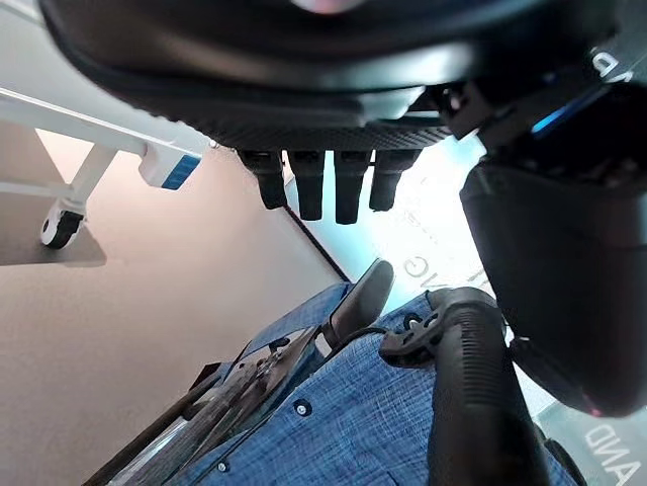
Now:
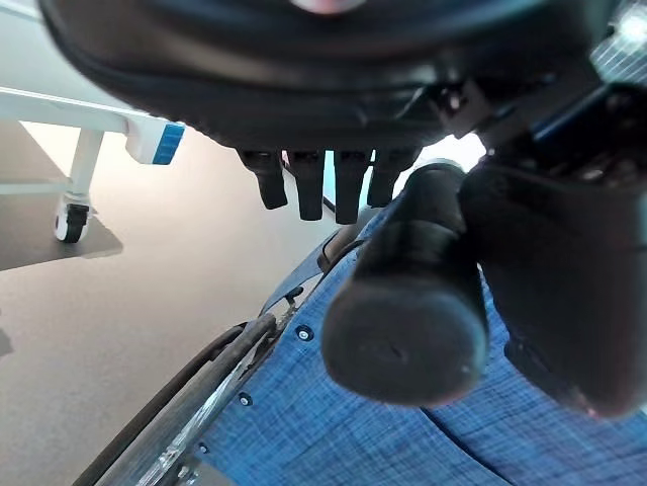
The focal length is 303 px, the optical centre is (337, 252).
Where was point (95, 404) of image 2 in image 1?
[45, 427]
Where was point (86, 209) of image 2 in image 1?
[80, 217]
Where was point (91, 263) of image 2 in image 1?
[71, 273]
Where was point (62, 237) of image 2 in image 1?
[47, 241]
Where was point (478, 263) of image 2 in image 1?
on the gripper
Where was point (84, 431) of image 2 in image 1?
[29, 455]
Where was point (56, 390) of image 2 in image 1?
[8, 405]
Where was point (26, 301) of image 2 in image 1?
out of view
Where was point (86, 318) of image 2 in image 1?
[54, 330]
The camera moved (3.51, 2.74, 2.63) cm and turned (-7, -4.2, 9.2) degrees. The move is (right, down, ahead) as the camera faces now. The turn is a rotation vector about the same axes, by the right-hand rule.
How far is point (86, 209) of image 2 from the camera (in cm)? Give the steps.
Same point in image 1: (80, 217)
Lens distortion: small
Corrected for the turn = (80, 217) rotated by (7, 4.2, -9.2) degrees = (108, 220)
Disparity in x = 108 - 86 = 22 px
Pixels from centre = 108 - 337 = -229 px
Depth = (focal length × move right - pixels from centre × move ahead) / disparity = (303 × 3.51 - (-229) × 2.63) / 22 = (1063.53 - (-602.27)) / 22 = 1665.8 / 22 = 75.7 cm
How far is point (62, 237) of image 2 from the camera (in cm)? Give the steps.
Same point in image 1: (47, 241)
Lens distortion: small
Corrected for the turn = (47, 241) rotated by (7, 4.2, -9.2) degrees = (85, 248)
Disparity in x = 85 - 62 = 23 px
Pixels from centre = 85 - 337 = -252 px
Depth = (focal length × move right - pixels from centre × move ahead) / disparity = (303 × 3.51 - (-252) × 2.63) / 23 = (1063.53 - (-662.76)) / 23 = 1726.29 / 23 = 75.1 cm
